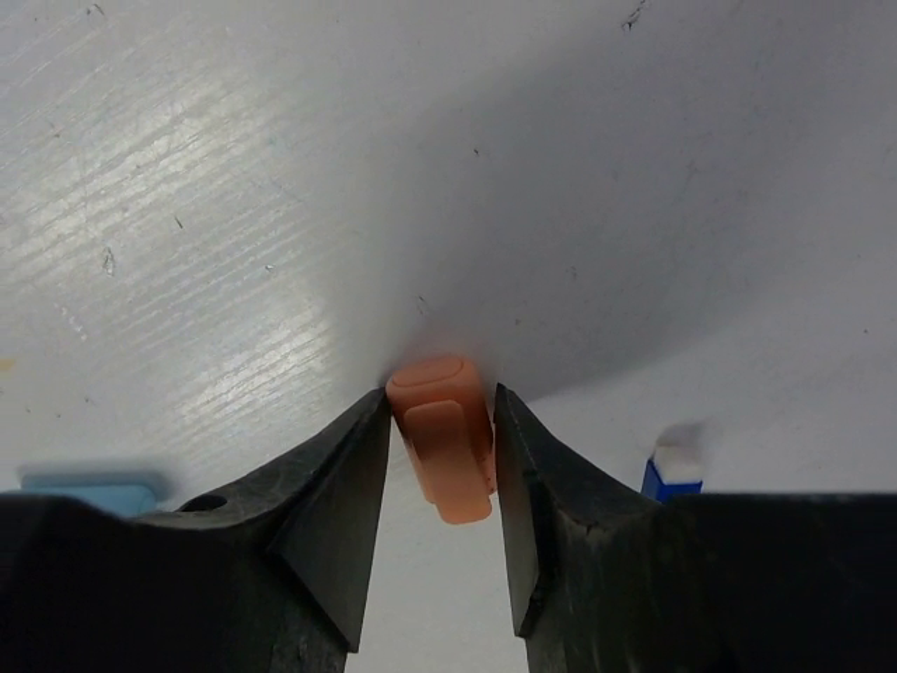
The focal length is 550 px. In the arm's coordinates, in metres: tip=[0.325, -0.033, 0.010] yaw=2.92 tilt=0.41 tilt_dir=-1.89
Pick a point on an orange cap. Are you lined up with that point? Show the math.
Orange cap: at (437, 398)
Where the gripper would land: (440, 402)
Offset right in the picture ~ 0.000 m
Offset up in the picture ~ 0.008 m
Picture right, in the arm's axes = (cos(yaw), sin(yaw)) = (cos(2.92), sin(2.92)) = (-0.976, 0.220)
Picture up, in the arm's axes = (-sin(yaw), cos(yaw)) = (-0.220, -0.976)
Move = offset right * picture right + offset up * picture up = 0.000 * (-0.976, 0.220) + 0.008 * (-0.220, -0.976) = (-0.002, -0.008) m
Target = tip + move = (0.325, -0.033) + (-0.002, -0.008) = (0.323, -0.041) m
Length of the move = sqrt((-0.002)**2 + (-0.008)**2) = 0.008 m
Lined up (within 0.02 m)? 0.008 < 0.02, so yes
